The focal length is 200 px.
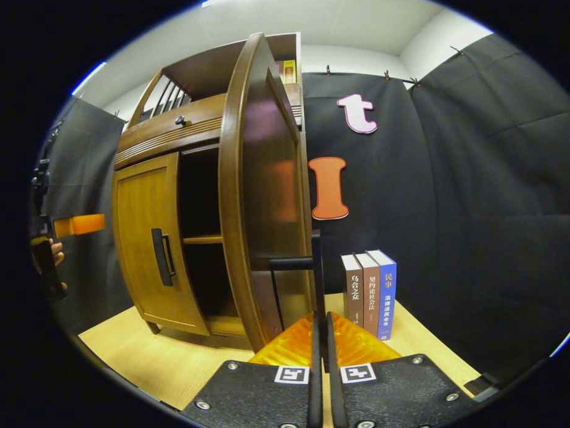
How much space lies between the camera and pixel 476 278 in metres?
0.51

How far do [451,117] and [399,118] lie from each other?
32.2 cm

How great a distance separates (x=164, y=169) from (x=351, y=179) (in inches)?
31.89

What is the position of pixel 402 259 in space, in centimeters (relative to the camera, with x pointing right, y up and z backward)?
(59.4, -26.4, -86.1)

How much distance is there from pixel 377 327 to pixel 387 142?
0.98 metres

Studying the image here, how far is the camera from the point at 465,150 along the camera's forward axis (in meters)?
0.57

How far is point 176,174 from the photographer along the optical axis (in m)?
0.41

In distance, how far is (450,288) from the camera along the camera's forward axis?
2.166ft

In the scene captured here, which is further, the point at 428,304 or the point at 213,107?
the point at 428,304

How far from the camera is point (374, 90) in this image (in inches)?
35.71

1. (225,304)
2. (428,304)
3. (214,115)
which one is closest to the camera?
(214,115)

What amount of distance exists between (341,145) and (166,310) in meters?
1.08

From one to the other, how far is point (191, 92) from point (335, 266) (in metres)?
1.32

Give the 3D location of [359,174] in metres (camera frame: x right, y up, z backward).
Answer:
(0.365, 0.228, -0.915)

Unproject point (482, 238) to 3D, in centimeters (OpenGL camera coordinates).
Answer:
(81.0, -10.8, -50.7)

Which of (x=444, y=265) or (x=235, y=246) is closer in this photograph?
(x=235, y=246)

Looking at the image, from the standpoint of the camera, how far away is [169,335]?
0.53 m

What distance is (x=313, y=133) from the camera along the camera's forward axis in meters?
0.95

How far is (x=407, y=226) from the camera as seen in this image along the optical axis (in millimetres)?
863

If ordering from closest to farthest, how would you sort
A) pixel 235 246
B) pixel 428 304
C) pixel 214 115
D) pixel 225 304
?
pixel 235 246, pixel 214 115, pixel 225 304, pixel 428 304

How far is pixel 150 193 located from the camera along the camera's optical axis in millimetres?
423

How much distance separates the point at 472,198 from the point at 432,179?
30.1 centimetres

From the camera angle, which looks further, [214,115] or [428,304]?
[428,304]
